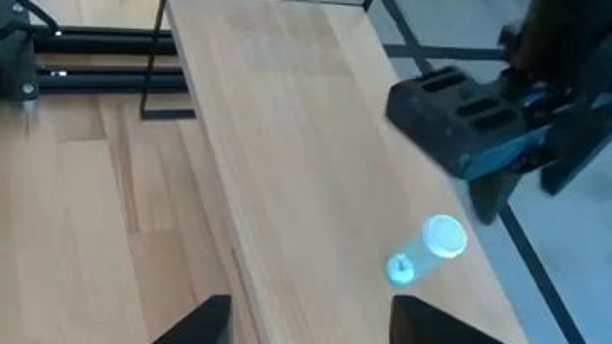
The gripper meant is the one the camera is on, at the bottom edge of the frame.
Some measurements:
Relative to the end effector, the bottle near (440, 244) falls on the right.
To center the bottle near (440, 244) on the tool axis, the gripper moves 10.3 centimeters to the right and 6.9 centimeters down.
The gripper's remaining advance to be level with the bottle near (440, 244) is 21.2 centimeters.
